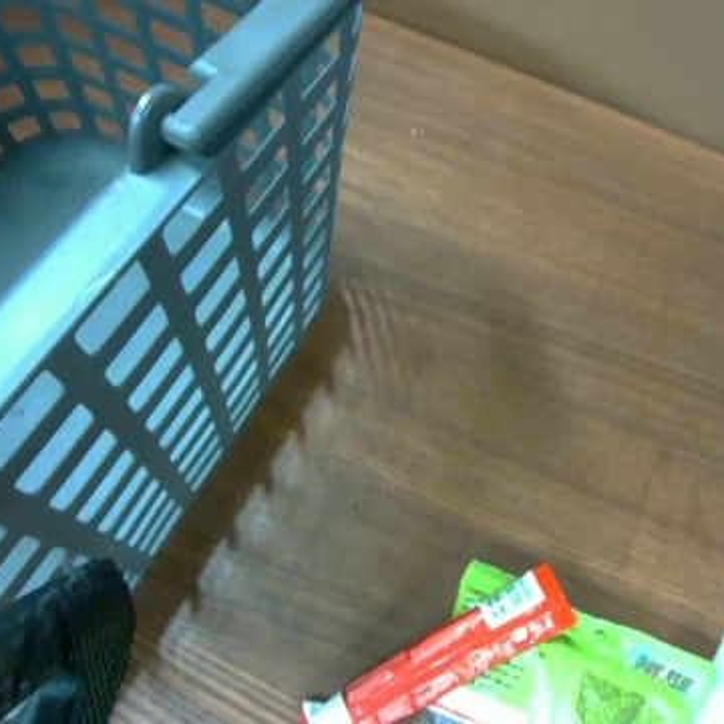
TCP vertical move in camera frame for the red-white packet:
down
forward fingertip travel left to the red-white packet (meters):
0.175
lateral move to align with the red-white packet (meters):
right by 0.033
